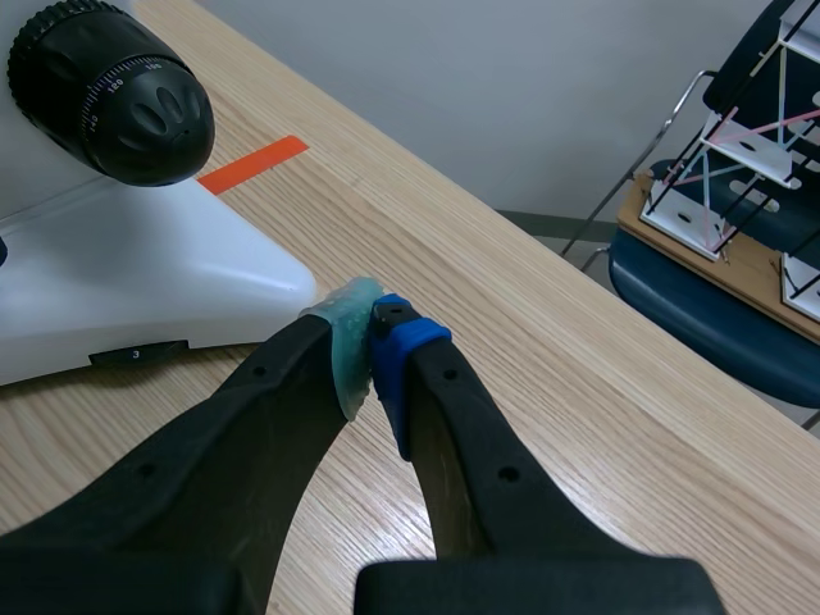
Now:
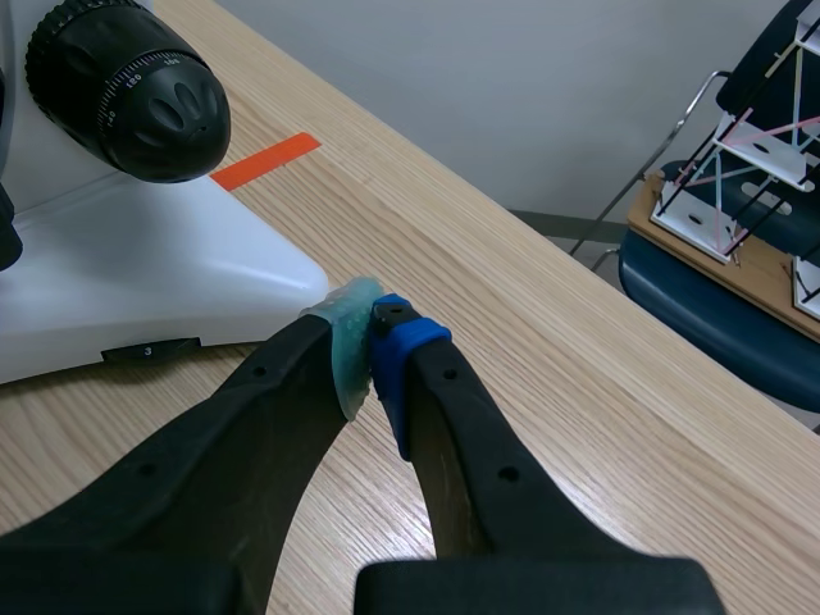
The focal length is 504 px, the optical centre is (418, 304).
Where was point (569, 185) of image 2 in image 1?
[560, 185]
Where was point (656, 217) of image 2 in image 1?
[646, 215]
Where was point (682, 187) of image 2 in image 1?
[670, 186]
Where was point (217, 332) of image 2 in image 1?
[204, 335]
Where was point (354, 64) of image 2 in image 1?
[343, 67]
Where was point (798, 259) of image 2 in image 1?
[786, 255]
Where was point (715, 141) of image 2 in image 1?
[702, 140]
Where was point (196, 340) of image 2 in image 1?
[185, 342]
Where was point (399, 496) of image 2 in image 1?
[388, 495]
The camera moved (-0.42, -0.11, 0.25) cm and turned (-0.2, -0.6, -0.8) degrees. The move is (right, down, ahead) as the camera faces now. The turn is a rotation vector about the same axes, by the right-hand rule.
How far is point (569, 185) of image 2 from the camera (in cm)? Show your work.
In image 1: (560, 185)
Lens distortion: small
Without the rotation = (560, 185) rotated by (0.2, 0.6, 0.8) degrees = (568, 185)
Disparity in x = 568 - 569 = -1 px, too small to triangulate
Depth ≈ 129.7 cm
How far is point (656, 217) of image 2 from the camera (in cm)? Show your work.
In image 1: (646, 215)
Lens distortion: small
Without the rotation = (646, 215) rotated by (0.2, 0.6, 0.8) degrees = (654, 216)
Disparity in x = 654 - 656 = -2 px, too small to triangulate
Depth ≈ 91.4 cm
